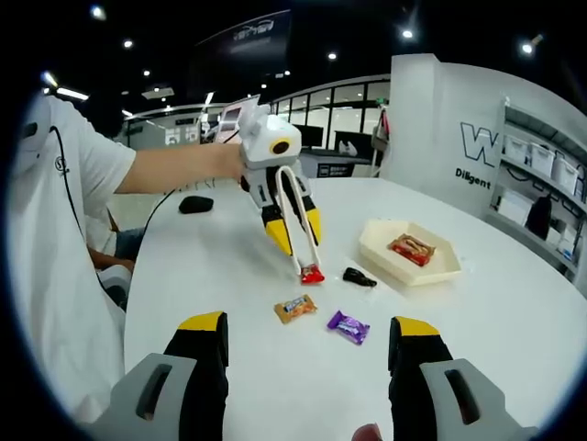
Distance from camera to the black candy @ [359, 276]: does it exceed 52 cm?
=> no
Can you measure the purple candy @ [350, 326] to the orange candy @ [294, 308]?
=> approx. 6.6 cm
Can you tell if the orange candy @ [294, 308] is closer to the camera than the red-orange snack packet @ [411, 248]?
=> yes
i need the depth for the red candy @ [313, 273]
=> approx. 25.9 cm
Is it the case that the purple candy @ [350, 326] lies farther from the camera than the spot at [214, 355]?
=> yes
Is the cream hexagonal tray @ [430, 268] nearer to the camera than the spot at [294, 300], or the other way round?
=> the spot at [294, 300]
